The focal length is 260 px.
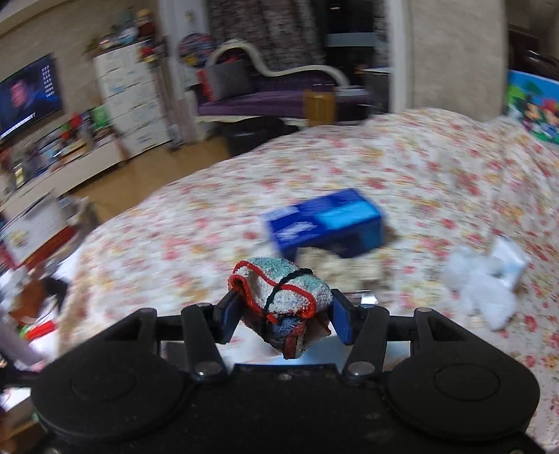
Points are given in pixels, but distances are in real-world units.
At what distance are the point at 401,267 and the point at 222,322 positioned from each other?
0.277m

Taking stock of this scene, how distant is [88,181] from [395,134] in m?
2.663

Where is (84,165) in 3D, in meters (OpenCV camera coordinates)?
(-1.890, -0.600, 1.844)

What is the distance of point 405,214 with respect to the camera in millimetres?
397

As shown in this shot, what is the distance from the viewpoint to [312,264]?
31.1 cm

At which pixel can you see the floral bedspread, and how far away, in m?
(210, 224), 0.449 m

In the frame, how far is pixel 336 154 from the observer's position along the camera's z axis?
59.0 cm

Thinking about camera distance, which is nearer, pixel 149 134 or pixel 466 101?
pixel 466 101

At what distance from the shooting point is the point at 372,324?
0.256ft

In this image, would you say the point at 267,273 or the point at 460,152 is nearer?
the point at 267,273

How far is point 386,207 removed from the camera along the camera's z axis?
0.419 metres

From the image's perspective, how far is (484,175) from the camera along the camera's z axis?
42.1 centimetres

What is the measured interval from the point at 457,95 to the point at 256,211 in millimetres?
711

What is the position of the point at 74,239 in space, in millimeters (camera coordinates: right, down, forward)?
(-680, 32, 634)

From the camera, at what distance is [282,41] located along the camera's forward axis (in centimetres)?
168.1

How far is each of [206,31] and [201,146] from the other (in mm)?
1204

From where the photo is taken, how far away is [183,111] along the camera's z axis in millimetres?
2135

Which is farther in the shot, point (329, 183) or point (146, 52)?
point (146, 52)
